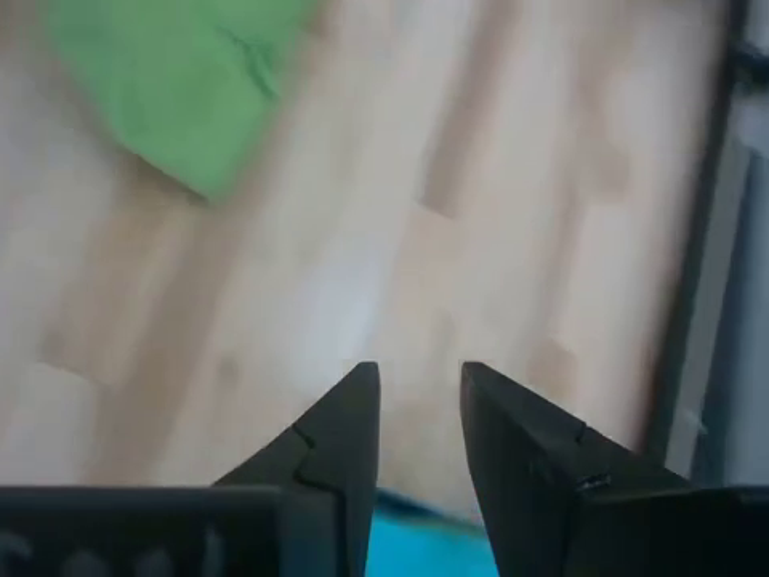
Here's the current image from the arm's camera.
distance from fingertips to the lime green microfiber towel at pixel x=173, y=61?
0.305 m
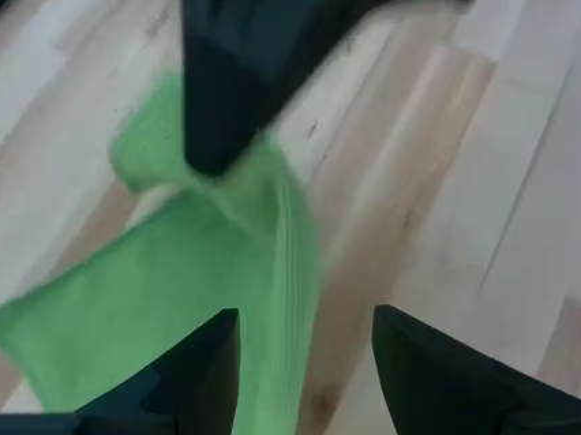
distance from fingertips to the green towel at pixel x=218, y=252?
0.175 m
